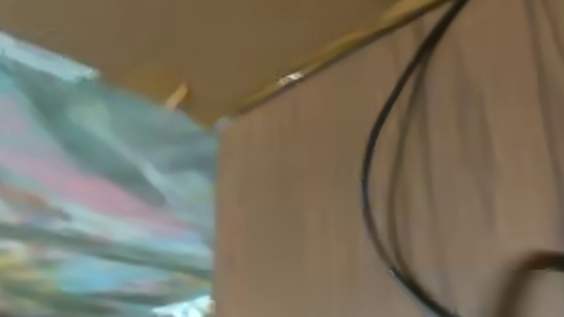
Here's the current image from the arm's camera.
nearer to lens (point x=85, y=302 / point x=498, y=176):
Point x=498, y=176
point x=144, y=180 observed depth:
638 millimeters
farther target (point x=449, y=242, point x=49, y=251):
Point x=49, y=251
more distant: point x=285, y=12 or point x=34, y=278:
Point x=34, y=278
